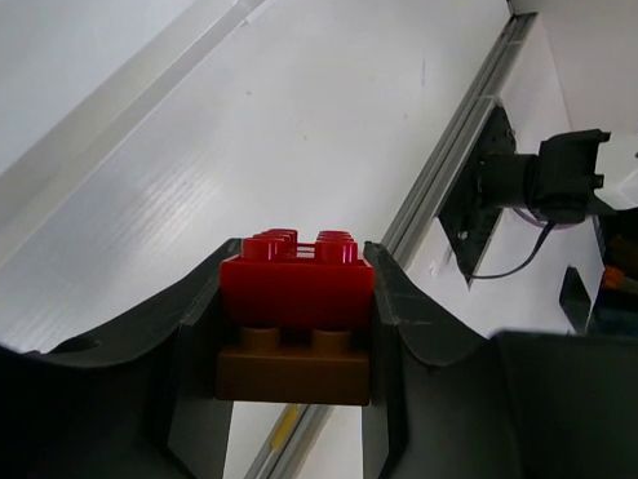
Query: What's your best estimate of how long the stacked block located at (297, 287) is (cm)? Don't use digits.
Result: Three centimetres
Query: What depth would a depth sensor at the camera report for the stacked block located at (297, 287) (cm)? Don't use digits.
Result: Eleven centimetres
